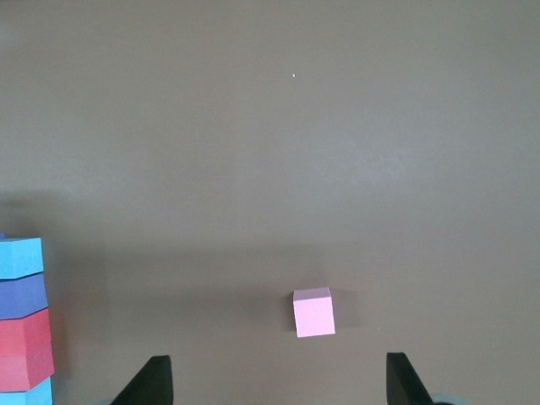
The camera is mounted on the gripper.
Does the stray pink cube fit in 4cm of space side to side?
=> no
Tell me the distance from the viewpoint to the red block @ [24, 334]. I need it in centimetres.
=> 58
